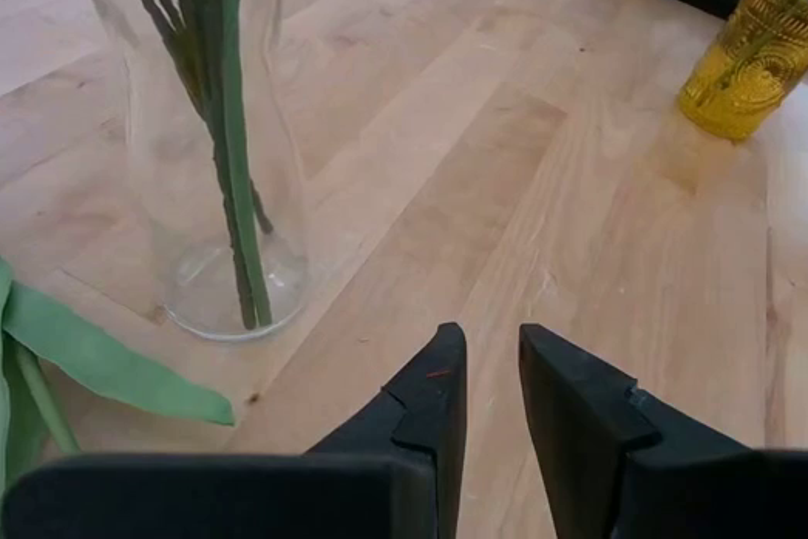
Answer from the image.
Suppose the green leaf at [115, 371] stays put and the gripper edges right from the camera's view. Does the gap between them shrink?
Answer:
no
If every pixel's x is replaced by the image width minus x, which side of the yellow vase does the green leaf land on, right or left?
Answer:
right
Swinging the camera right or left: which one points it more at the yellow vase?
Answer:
right
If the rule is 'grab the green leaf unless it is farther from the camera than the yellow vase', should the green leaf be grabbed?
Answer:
yes
